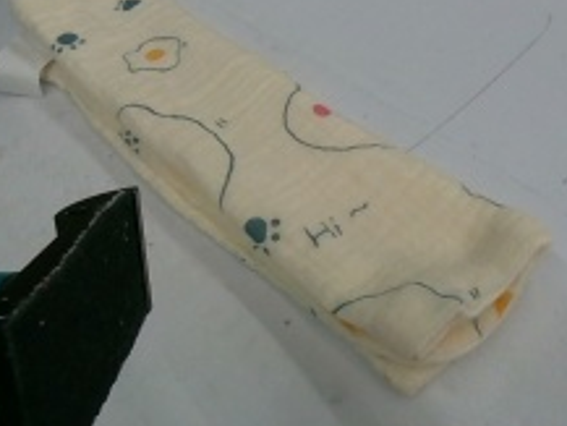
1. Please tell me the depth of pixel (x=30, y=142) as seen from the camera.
28.3 centimetres
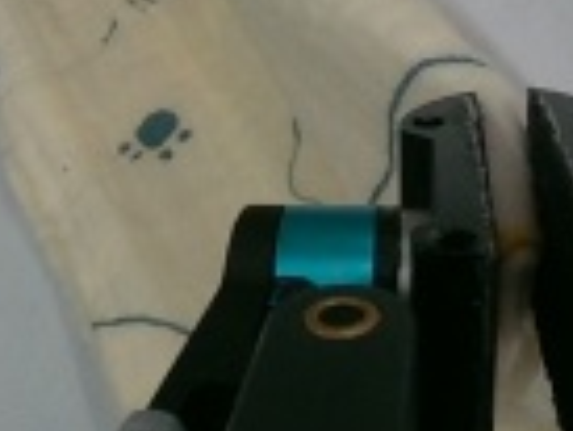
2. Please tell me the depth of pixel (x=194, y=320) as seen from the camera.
18.2 centimetres
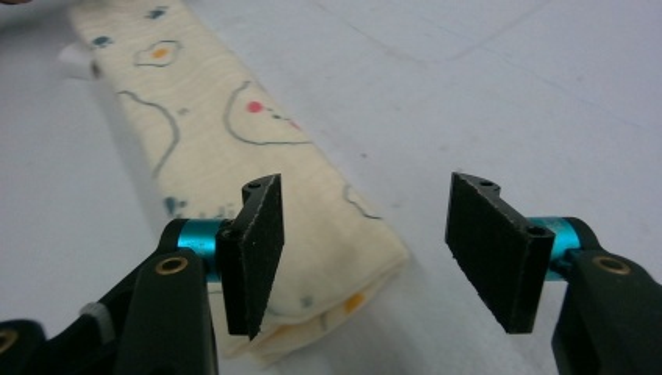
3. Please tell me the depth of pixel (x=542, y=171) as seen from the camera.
14.6 centimetres
